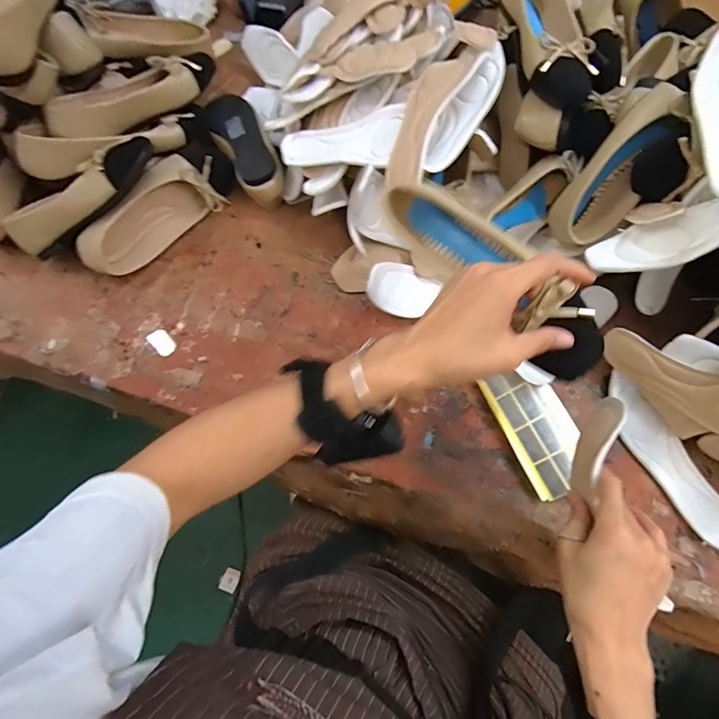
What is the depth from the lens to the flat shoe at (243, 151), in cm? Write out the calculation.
Edge pixels: (218, 96), (277, 205)
True size across the line of sight ≈ 18.4 cm
Apparent size = √((277 − 218)² + (205 − 96)²) = 124 px
Focal length ≈ 410 px
Distance = focal length × true size ÷ apparent size = 410 × 18.4 ÷ 124 = 60.8 cm
